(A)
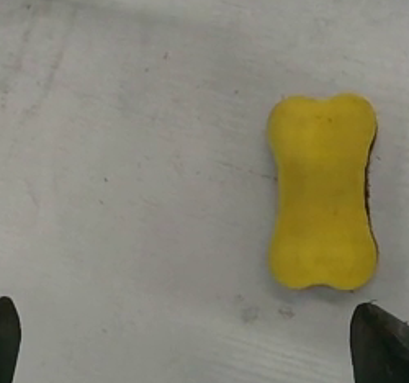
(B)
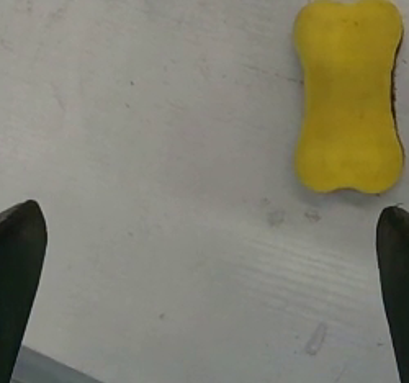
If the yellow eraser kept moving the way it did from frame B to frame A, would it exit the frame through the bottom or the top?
The bottom.
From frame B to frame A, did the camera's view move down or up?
Up.
